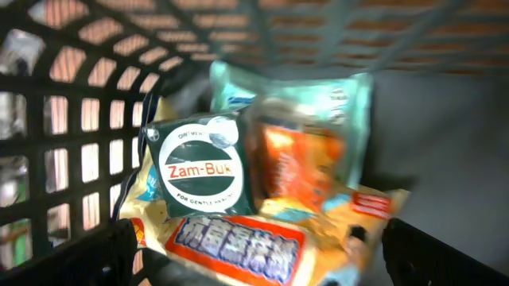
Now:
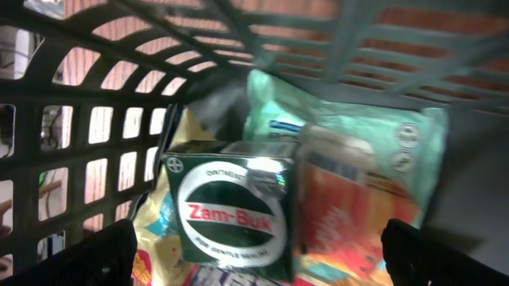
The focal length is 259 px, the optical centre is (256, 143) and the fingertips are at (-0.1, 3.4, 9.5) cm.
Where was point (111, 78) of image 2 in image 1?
[96, 73]
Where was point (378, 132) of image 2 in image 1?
[314, 95]
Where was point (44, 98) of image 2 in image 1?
[44, 90]
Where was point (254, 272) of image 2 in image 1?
[225, 213]
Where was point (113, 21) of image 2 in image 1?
[92, 23]
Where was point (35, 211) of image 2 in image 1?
[44, 183]
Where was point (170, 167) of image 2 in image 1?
[150, 137]
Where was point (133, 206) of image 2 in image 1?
[124, 186]
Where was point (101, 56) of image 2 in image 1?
[85, 54]
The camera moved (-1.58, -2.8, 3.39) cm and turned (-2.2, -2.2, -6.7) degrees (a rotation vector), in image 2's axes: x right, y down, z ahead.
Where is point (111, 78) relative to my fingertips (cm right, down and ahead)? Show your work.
In image 1: (96, 73)
Lens distortion: small
Without the rotation = (96, 73) rotated by (2.2, 2.2, 6.7) degrees = (117, 46)
Shift in y = 46 - 78 = -32 px
Pixels from centre = 46 - 143 = -97 px
Depth = (focal length * move down - pixels from centre * move ahead) / shift = (259 * (-2.8) - (-97) * 3.39) / (-32) = (-725.2 - (-328.83)) / (-32) = -396.37 / (-32) = 12.4 cm
Right of the camera = (x - centre x) * depth / focal length = (111 - 256) * 12.4 / 259 = -6.9 cm
Down from the camera = (y - centre y) * depth / focal length = (78 - 143) * 12.4 / 259 = -3.1 cm
Offset = (right, down, depth) - fingertips = (-6.9, -3.1, 12.4) - (-0.1, 3.4, 9.5) = (-6.8, -6.5, 2.9) cm
Between the fingers? no
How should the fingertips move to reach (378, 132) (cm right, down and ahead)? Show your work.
In image 1: (314, 95)
Lens distortion: small
Without the rotation = (314, 95) rotated by (2.2, 2.2, 6.7) degrees = (331, 92)
Shift in x = 331 - 378 = -47 px
Pixels from centre = 331 - 256 = 75 px
Depth = (focal length * move right - pixels from centre * move ahead) / shift = (259 * (-1.58) - 75 * 3.39) / (-47) = (-409.22 - 254.25) / (-47) = -663.47 / (-47) = 14.1 cm
Right of the camera = (x - centre x) * depth / focal length = (378 - 256) * 14.1 / 259 = 6.6 cm
Down from the camera = (y - centre y) * depth / focal length = (132 - 143) * 14.1 / 259 = -0.6 cm
Offset = (right, down, depth) - fingertips = (6.6, -0.6, 14.1) - (-0.1, 3.4, 9.5) = (6.7, -4.0, 4.6) cm
Between the fingers? no
